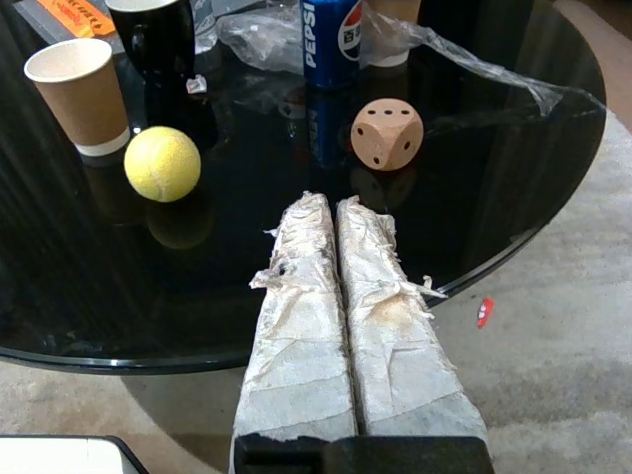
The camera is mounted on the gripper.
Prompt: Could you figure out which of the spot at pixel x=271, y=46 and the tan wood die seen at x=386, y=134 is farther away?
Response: the spot at pixel x=271, y=46

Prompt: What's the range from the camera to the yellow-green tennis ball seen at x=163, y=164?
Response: 39.0 cm

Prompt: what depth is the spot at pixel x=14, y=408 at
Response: 74.3 cm

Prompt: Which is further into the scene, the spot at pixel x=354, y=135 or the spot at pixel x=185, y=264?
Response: the spot at pixel x=354, y=135

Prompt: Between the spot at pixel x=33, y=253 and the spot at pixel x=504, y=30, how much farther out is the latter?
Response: 23.4 cm

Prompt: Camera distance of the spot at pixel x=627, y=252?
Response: 93.7 cm

